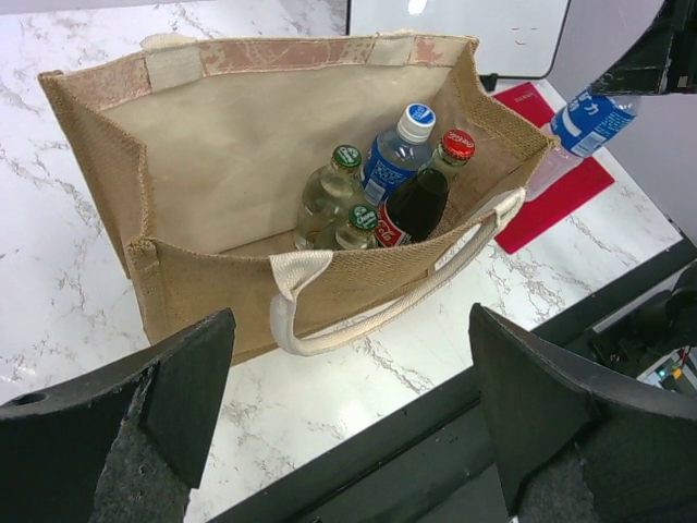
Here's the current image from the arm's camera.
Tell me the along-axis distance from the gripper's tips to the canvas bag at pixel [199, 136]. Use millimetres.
The canvas bag at pixel [199, 136]: 225 millimetres.
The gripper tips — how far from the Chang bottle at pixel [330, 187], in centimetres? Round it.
Distance is 28 centimetres.
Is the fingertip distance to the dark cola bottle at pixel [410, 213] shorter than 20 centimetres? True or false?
false
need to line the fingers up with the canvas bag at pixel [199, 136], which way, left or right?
For the canvas bag at pixel [199, 136], it's left.
